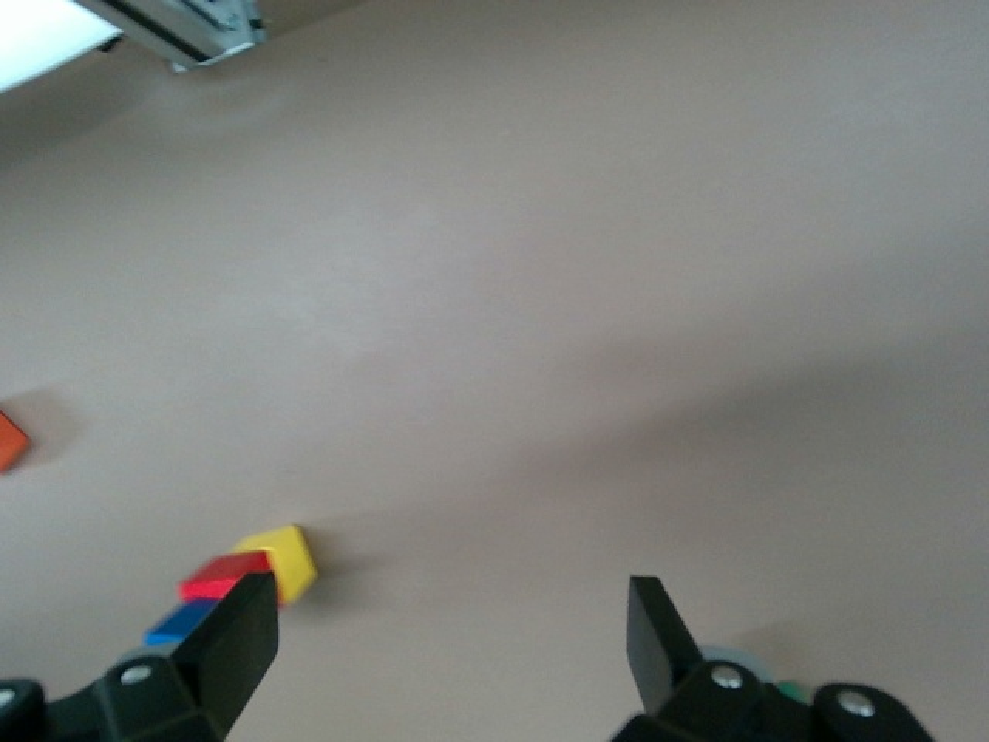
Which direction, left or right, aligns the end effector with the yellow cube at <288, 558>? From the hand's current position, the yellow cube at <288, 558> is to the left.
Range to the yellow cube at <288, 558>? The yellow cube at <288, 558> is at a depth of 50.0 cm.
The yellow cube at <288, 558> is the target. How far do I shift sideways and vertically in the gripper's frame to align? To line the gripper up with the yellow cube at <288, 558> in its own frame, it should move 16.3 cm to the left and 13.4 cm down.
